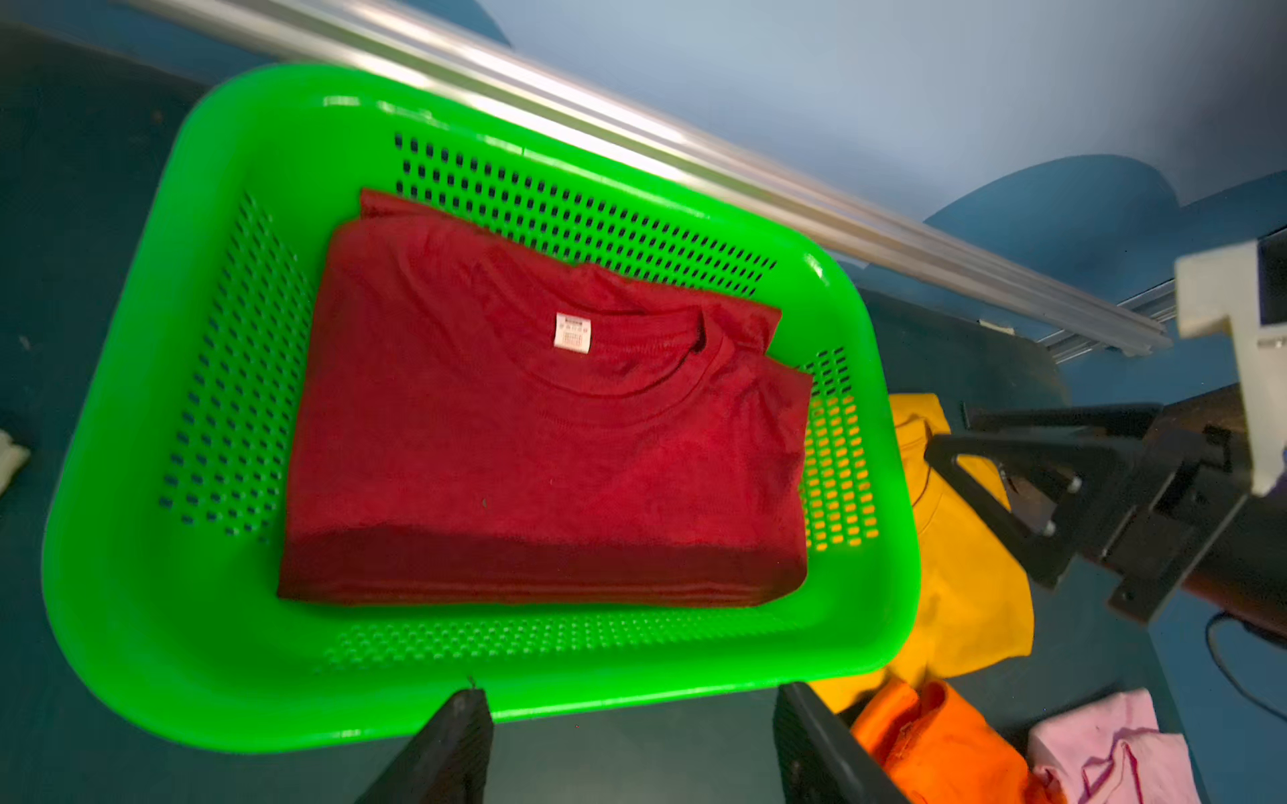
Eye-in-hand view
Input: Do you think the dark red t-shirt at (x=543, y=446) or the basket at (x=175, y=627) is closer to the camera? Answer in JSON.
Output: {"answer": "basket"}
Input: How about the dark red t-shirt at (x=543, y=446), does it exceed 38 centimetres across? Answer in JSON.
Output: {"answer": false}
Input: Determine the distance from the basket at (x=175, y=627) to the dark red t-shirt at (x=543, y=446). Answer in centimetres. Answer in JSON.
Output: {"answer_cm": 15.6}
Input: Actual length of the dark red t-shirt at (x=543, y=446), please. Answer in centimetres. Answer in JSON.
Output: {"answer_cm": 29.9}
